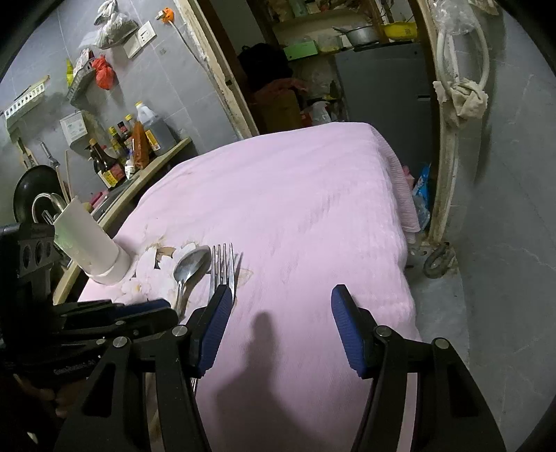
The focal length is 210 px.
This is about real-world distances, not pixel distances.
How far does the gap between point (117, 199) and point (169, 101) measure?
413mm

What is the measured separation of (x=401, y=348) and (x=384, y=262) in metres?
0.081

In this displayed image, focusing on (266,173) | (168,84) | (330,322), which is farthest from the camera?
(168,84)

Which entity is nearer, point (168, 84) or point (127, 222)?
point (127, 222)

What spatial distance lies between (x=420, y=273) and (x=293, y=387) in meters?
0.926

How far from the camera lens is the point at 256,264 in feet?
0.568

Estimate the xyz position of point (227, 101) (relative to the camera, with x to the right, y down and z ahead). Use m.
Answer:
(-0.179, -0.453, 0.610)

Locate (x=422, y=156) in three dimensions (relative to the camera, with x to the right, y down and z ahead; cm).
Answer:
(75.6, -41.2, 89.0)

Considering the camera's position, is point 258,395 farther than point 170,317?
No

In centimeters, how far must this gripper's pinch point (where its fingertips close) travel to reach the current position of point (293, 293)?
1.7

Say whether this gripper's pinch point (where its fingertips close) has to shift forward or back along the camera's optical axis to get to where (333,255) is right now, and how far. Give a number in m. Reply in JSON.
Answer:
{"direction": "forward", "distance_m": 0.025}

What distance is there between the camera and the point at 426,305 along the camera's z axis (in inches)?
26.90

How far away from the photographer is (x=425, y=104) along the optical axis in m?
0.690

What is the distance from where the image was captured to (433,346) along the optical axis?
2.34 inches

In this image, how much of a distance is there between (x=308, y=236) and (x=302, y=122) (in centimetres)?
149.6

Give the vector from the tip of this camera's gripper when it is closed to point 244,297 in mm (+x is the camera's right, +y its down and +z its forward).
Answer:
(-28, 11, 25)

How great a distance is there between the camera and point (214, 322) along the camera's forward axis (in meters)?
0.087

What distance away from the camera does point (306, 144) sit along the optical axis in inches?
11.56

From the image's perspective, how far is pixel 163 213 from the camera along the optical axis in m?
0.296

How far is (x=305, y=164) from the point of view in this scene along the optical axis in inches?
9.95

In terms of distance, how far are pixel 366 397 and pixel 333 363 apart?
2.9 cm

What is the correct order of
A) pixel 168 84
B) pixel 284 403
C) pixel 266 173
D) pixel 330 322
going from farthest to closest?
1. pixel 168 84
2. pixel 266 173
3. pixel 330 322
4. pixel 284 403

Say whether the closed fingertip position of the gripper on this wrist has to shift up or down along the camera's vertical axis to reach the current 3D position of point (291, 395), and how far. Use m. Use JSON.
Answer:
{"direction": "down", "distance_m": 0.052}

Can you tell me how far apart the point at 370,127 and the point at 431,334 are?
77.0 cm

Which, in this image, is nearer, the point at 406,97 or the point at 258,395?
the point at 258,395

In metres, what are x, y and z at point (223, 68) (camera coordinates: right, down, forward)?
(-0.184, -0.550, 0.531)

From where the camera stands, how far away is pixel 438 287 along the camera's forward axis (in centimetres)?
70.7
